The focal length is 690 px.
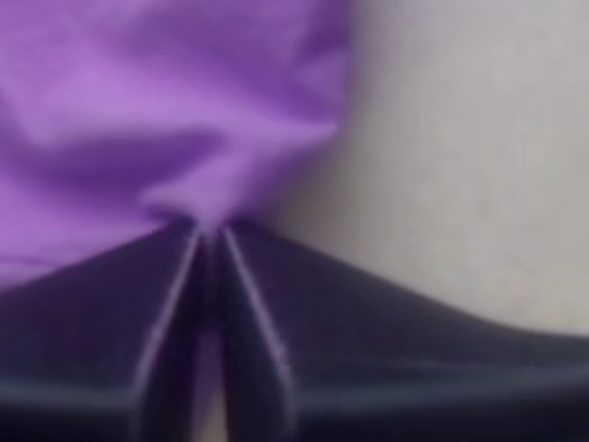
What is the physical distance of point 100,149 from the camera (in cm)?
13.0

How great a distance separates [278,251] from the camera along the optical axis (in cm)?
8.5

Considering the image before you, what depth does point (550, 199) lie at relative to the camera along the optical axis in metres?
0.119

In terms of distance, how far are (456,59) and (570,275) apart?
0.045m

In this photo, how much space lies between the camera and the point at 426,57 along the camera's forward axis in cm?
12.2

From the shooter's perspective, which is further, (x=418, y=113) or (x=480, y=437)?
(x=418, y=113)

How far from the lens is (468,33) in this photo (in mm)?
119

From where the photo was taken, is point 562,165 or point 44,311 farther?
point 562,165

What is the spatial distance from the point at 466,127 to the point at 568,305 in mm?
39

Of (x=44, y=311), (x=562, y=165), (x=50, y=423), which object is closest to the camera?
(x=50, y=423)

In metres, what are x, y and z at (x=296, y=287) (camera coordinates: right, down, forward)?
(0.000, 0.007, 0.071)

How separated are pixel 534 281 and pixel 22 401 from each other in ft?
0.336

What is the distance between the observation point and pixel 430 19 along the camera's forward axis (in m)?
0.120

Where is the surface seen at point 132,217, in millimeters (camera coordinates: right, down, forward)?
(-31, 0, 131)

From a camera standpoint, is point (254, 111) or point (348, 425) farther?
point (254, 111)

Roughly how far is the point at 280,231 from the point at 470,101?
42mm

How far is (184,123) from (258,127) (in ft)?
0.045

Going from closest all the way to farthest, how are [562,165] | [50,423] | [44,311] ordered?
[50,423] < [44,311] < [562,165]

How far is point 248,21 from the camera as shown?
119mm

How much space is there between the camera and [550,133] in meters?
0.118

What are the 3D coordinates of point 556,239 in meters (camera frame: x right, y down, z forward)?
(0.048, 0.005, 0.120)

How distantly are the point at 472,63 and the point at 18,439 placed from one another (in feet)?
0.338

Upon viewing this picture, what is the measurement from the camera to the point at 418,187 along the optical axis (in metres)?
0.125
